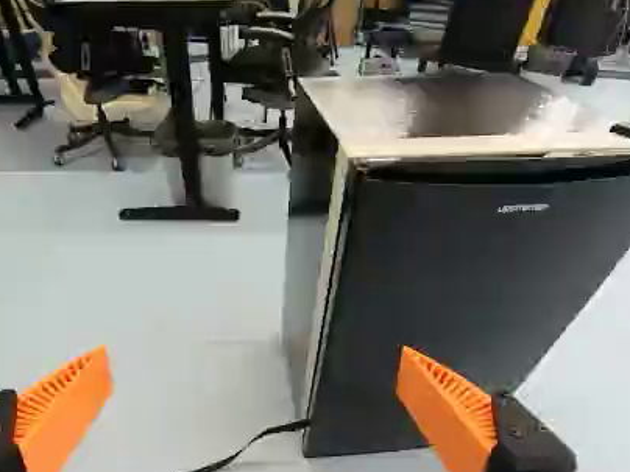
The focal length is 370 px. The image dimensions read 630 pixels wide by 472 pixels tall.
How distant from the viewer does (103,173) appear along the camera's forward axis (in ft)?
6.64

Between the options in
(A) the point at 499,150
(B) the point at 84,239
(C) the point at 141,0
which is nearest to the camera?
(A) the point at 499,150

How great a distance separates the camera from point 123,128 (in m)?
2.35

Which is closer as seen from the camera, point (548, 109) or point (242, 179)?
point (548, 109)

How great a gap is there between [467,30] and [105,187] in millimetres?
3849

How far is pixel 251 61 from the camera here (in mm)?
1902

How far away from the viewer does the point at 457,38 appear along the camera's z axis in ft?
13.78

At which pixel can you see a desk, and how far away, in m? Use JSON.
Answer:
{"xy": [189, 16], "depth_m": 1.009}

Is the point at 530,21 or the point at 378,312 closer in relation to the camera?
the point at 378,312

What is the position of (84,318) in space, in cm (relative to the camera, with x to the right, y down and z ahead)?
(-79.9, 28.5, 117.2)

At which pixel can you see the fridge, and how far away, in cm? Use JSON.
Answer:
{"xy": [493, 290], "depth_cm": 64.4}

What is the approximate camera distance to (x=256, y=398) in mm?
1020

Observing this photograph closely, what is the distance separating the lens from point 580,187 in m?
0.55

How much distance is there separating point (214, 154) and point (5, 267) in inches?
38.82

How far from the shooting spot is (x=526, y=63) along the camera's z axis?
13.826 ft

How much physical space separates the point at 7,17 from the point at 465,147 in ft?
10.13

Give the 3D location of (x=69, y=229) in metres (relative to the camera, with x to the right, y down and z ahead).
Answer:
(-1.123, -0.034, 1.568)

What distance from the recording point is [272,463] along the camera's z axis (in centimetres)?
88.4

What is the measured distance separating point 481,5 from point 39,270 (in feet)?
14.42
